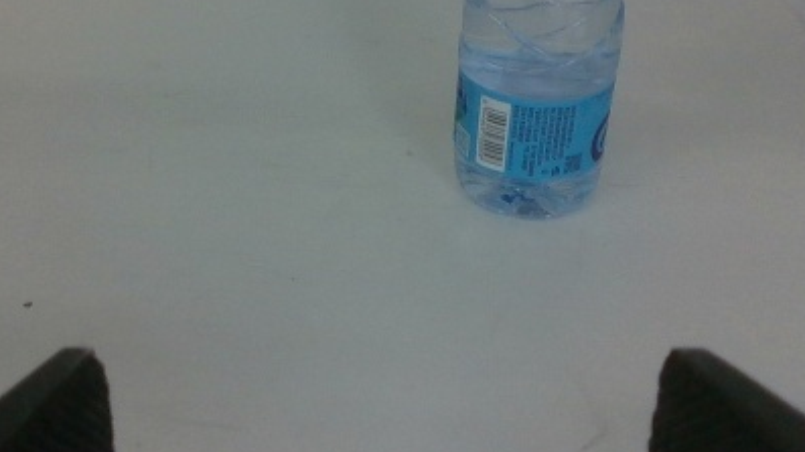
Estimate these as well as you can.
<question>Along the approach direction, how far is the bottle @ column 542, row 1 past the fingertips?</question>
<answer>0.232 m</answer>
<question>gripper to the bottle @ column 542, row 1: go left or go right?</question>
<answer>Right</answer>
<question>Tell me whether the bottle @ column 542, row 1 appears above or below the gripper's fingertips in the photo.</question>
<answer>Above</answer>
